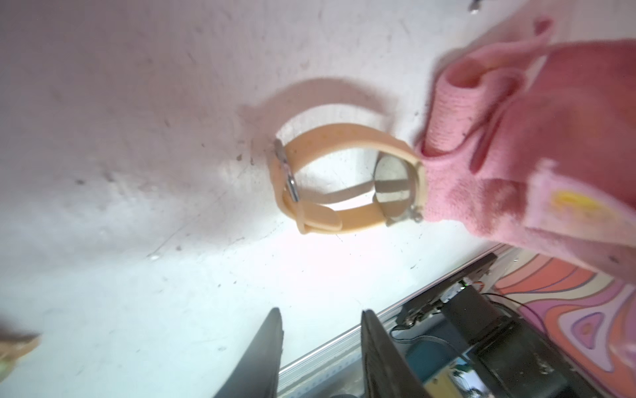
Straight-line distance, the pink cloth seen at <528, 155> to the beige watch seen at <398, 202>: sixty-two millimetres.
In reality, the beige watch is sixty-one millimetres wide.
